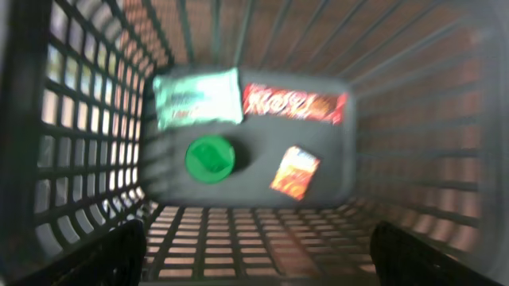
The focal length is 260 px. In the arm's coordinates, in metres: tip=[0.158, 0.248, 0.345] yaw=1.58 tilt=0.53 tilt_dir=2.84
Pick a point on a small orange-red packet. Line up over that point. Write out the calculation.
Small orange-red packet: pixel (296, 171)
Where the gripper would land: (222, 177)
Error right in the image ≈ 0.119 m
Error up in the image ≈ 0.003 m
Image right, in the arm's axes = (cos(yaw), sin(yaw)) = (cos(1.58), sin(1.58)) = (-0.009, 1.000)
Image up, in the arm's axes = (-sin(yaw), cos(yaw)) = (-1.000, -0.009)
Move = error right × image right + error up × image up = 0.119 × (-0.009, 1.000) + 0.003 × (-1.000, -0.009) = (-0.004, 0.119) m
New position = tip + move = (0.158, 0.248) + (-0.004, 0.119) = (0.154, 0.367) m
Length of the move = √((-0.004)² + 0.119²) = 0.119 m
Lined up before moving (within 0.02 m)? 0.119 ≥ 0.02, so no
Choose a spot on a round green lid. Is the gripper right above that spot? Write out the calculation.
Round green lid: pixel (210, 159)
Where the gripper would land: (222, 177)
Error right in the image ≈ -0.016 m
Error up in the image ≈ 0.023 m
Image right, in the arm's axes = (cos(yaw), sin(yaw)) = (cos(1.58), sin(1.58)) = (-0.009, 1.000)
Image up, in the arm's axes = (-sin(yaw), cos(yaw)) = (-1.000, -0.009)
Move = error right × image right + error up × image up = -0.016 × (-0.009, 1.000) + 0.023 × (-1.000, -0.009) = (-0.023, -0.016) m
New position = tip + move = (0.158, 0.248) + (-0.023, -0.016) = (0.135, 0.232) m
Length of the move = √((-0.023)² + (-0.016)²) = 0.028 m
Lined up (within 0.02 m)? 0.028 ≥ 0.02, so no
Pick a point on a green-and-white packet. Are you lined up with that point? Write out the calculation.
Green-and-white packet: pixel (196, 97)
Where the gripper would land: (222, 177)
Error right in the image ≈ -0.040 m
Error up in the image ≈ 0.117 m
Image right, in the arm's axes = (cos(yaw), sin(yaw)) = (cos(1.58), sin(1.58)) = (-0.009, 1.000)
Image up, in the arm's axes = (-sin(yaw), cos(yaw)) = (-1.000, -0.009)
Move = error right × image right + error up × image up = -0.040 × (-0.009, 1.000) + 0.117 × (-1.000, -0.009) = (-0.117, -0.041) m
New position = tip + move = (0.158, 0.248) + (-0.117, -0.041) = (0.041, 0.207) m
Length of the move = √((-0.117)² + (-0.041)²) = 0.124 m
Lined up (within 0.02 m)? 0.124 ≥ 0.02, so no
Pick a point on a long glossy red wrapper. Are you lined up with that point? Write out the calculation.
Long glossy red wrapper: pixel (294, 103)
Where the gripper would land: (222, 177)
Error right in the image ≈ 0.121 m
Error up in the image ≈ 0.116 m
Image right, in the arm's axes = (cos(yaw), sin(yaw)) = (cos(1.58), sin(1.58)) = (-0.009, 1.000)
Image up, in the arm's axes = (-sin(yaw), cos(yaw)) = (-1.000, -0.009)
Move = error right × image right + error up × image up = 0.121 × (-0.009, 1.000) + 0.116 × (-1.000, -0.009) = (-0.117, 0.120) m
New position = tip + move = (0.158, 0.248) + (-0.117, 0.120) = (0.041, 0.368) m
Length of the move = √((-0.117)² + 0.120²) = 0.168 m
Lined up (within 0.02 m)? 0.168 ≥ 0.02, so no
